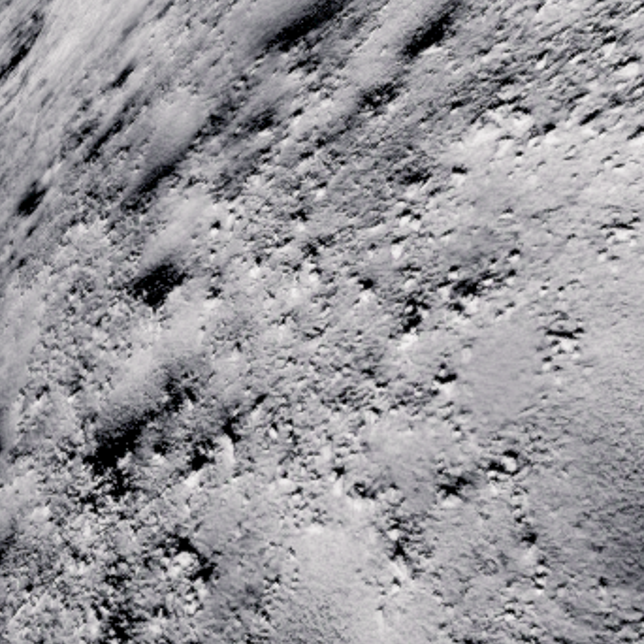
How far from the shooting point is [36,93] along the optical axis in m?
13.0

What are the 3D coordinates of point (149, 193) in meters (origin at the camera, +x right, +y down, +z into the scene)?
(-1.29, -1.00, 4.76)

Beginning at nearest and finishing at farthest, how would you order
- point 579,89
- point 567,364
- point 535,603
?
point 535,603
point 567,364
point 579,89

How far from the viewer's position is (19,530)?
163 inches

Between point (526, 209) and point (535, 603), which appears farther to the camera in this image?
point (526, 209)

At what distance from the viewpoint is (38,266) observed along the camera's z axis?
6.16 metres

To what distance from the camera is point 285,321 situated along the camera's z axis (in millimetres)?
2862

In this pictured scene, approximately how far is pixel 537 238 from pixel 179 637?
83.0 inches

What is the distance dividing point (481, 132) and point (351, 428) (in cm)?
127

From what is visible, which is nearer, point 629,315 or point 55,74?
point 629,315

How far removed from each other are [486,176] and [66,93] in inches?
354

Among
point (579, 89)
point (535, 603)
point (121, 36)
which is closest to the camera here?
point (535, 603)

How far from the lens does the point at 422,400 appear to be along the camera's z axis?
6.86 ft

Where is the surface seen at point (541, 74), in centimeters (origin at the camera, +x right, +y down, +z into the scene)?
(84, -95, 216)

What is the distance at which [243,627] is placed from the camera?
2.35m

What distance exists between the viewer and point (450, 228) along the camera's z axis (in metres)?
2.27

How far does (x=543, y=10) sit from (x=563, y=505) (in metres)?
1.89

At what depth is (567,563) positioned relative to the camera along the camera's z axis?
1547mm

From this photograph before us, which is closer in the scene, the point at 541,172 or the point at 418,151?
the point at 541,172

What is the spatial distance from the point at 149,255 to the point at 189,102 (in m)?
1.44

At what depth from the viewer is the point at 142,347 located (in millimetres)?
3851

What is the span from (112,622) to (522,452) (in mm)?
2200

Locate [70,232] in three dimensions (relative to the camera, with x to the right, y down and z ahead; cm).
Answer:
(-226, -84, 582)
